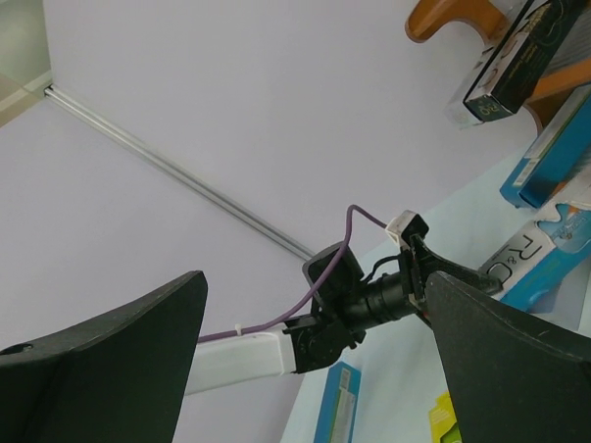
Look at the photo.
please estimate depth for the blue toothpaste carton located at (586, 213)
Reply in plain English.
The depth of the blue toothpaste carton located at (586, 213) is 37.5 cm.
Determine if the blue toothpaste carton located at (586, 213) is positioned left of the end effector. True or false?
false
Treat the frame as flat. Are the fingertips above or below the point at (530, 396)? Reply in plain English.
In the frame, the fingertips are above the point at (530, 396).
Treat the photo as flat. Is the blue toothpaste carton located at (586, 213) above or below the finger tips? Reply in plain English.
In the photo, the blue toothpaste carton located at (586, 213) is above the finger tips.
